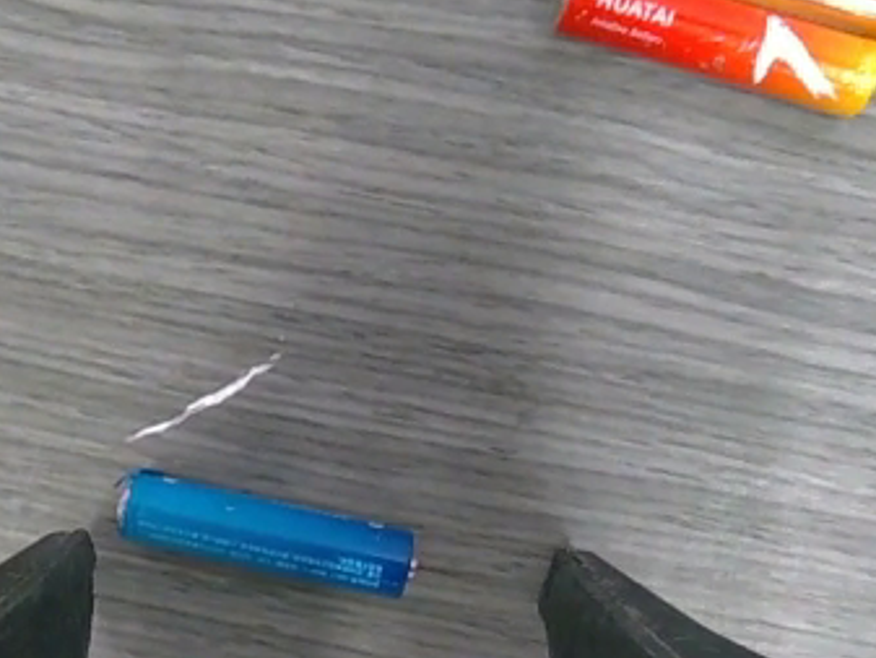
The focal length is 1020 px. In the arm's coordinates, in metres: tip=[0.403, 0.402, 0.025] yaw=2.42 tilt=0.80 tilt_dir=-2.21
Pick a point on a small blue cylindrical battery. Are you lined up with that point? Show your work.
Small blue cylindrical battery: pixel (178, 513)
Spot straight below the gripper: (315, 569)
Error right in the picture ≈ -0.019 m
Error up in the picture ≈ 0.008 m
Picture right, in the arm's axes = (cos(yaw), sin(yaw)) = (cos(2.42), sin(2.42)) = (-0.751, 0.661)
Picture up, in the arm's axes = (-sin(yaw), cos(yaw)) = (-0.661, -0.751)
Move = error right × picture right + error up × picture up = -0.019 × (-0.751, 0.661) + 0.008 × (-0.661, -0.751) = (0.009, -0.019) m
Target = tip + move = (0.403, 0.402) + (0.009, -0.019) = (0.412, 0.383) m
Length of the move = √(0.009² + (-0.019)²) = 0.021 m
Lined up (within 0.02 m)? 0.021 ≥ 0.02, so no
